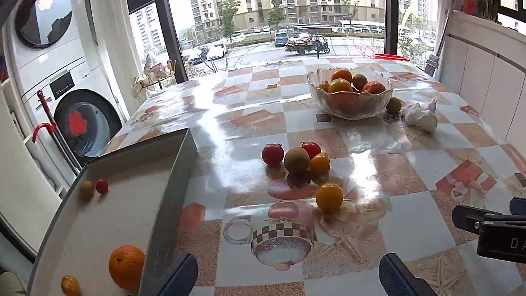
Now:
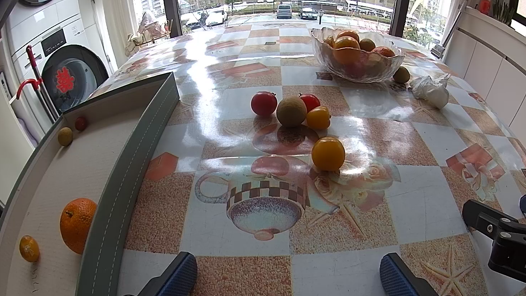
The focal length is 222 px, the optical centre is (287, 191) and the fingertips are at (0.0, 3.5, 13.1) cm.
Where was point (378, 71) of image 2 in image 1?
[370, 107]
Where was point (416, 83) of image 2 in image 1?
[407, 111]
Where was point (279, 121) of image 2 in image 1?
[287, 169]
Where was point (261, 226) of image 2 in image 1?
[280, 260]
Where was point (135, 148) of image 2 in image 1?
[169, 201]
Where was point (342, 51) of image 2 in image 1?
[336, 95]
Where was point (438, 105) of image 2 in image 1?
[428, 130]
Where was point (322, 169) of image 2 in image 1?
[325, 210]
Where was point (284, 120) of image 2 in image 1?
[291, 169]
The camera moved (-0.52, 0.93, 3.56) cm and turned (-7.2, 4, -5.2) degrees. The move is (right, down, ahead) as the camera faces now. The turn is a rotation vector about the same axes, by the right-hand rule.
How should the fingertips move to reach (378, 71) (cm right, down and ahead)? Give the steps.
In image 1: (370, 107)
Lens distortion: too large to triangulate
Estimated depth ≈ 21.5 cm
Right of the camera ≈ 10.6 cm
Down from the camera ≈ -13.9 cm
From the fingertips = (right, down, depth) - fingertips = (10.6, -13.9, 21.5) - (0.0, 3.5, 13.1) = (10.6, -17.4, 8.4) cm
Would closing now pinch that exact spot? no
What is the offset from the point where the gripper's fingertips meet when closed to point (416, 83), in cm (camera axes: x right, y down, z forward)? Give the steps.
In image 1: (407, 111)
Lens distortion: too large to triangulate
Estimated depth ≈ 23.4 cm
Right of the camera ≈ 17.2 cm
Down from the camera ≈ -14.4 cm
From the fingertips = (right, down, depth) - fingertips = (17.2, -14.4, 23.4) - (0.0, 3.5, 13.1) = (17.2, -17.9, 10.3) cm
Would closing now pinch that exact spot? no
